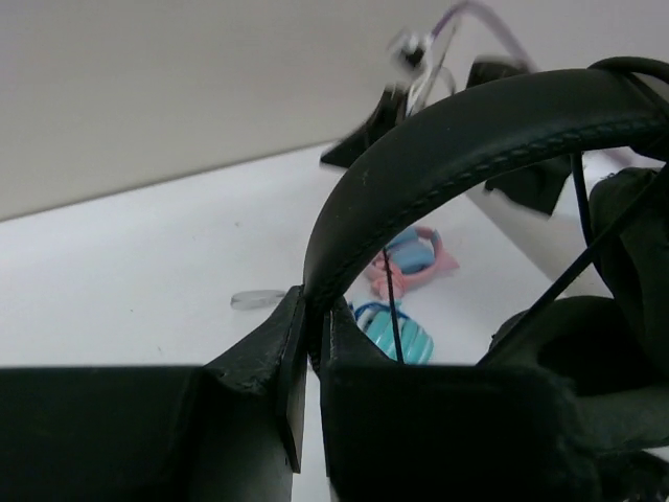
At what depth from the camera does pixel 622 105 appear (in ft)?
0.307

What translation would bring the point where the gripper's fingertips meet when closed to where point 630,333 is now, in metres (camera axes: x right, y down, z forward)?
(0.133, 0.017, 0.025)

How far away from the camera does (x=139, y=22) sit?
534mm

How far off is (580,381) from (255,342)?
0.151 m

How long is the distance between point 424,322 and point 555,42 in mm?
562

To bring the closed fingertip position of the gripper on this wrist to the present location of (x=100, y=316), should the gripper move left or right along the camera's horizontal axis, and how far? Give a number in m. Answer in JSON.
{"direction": "left", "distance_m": 0.336}

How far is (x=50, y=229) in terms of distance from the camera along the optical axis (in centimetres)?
66.4

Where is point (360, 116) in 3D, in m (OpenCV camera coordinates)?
(0.058, -0.317, 0.941)

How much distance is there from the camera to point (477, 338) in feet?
2.400

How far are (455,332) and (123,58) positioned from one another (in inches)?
26.36

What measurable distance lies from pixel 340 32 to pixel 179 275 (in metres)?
0.506

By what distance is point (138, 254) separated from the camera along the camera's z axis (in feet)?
2.213

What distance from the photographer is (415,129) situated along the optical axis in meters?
0.111

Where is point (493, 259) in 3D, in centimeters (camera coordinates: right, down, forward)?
(33.8, 1.1, 86.8)

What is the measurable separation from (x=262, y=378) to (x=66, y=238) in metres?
0.726

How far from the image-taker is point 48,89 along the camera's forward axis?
535 millimetres

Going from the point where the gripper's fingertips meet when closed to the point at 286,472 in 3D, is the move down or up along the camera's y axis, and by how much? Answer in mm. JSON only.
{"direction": "down", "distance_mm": 26}

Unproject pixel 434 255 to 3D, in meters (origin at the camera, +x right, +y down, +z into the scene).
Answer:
(0.185, 0.002, 0.763)

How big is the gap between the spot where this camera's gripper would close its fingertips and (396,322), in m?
0.503

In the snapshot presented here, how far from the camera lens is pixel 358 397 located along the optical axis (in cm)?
3.3

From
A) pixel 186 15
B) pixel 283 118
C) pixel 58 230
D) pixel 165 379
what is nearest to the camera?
pixel 165 379

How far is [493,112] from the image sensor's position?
100 millimetres

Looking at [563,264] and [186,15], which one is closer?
[186,15]

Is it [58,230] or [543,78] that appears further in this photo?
[58,230]

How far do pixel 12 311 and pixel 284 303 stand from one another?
624 mm

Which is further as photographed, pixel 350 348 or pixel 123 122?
pixel 123 122

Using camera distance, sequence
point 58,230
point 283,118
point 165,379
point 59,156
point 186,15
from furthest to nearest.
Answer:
point 283,118
point 58,230
point 59,156
point 186,15
point 165,379
